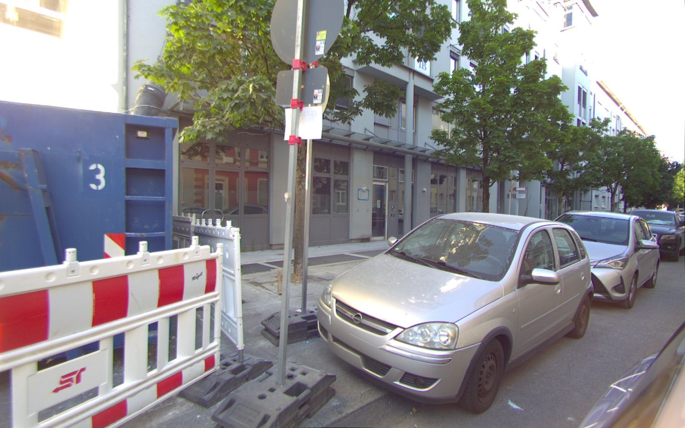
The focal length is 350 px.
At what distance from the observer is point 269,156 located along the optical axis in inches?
424

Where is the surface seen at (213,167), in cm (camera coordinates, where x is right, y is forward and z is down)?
(-336, 960, -112)

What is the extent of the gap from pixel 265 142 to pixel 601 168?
88.0 feet

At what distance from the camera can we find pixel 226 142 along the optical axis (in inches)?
387

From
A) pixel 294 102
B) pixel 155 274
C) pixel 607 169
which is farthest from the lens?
pixel 607 169

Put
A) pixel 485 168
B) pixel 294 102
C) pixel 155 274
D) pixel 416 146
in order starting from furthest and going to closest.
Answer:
pixel 416 146 > pixel 485 168 > pixel 155 274 > pixel 294 102

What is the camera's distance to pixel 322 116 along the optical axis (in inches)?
96.2

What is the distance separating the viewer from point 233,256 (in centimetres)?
924

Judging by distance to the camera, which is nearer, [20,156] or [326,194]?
[20,156]

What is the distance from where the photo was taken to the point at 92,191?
286cm

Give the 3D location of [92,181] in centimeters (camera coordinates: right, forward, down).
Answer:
(-199, 286, -22)

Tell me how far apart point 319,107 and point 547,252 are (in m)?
2.95

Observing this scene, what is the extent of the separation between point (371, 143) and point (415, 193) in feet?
15.6

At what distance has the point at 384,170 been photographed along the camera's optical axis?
57.0ft

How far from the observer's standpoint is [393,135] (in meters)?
14.8

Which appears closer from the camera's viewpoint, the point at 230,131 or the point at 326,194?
the point at 230,131

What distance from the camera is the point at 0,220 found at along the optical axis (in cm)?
260

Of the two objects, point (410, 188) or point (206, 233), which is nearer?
point (206, 233)

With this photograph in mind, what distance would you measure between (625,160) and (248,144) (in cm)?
2562

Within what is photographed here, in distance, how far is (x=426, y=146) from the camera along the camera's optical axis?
16.1m

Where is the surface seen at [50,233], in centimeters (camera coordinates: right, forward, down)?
(-220, 271, 18)

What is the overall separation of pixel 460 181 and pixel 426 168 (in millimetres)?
3242

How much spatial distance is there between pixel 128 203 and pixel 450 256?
367 cm
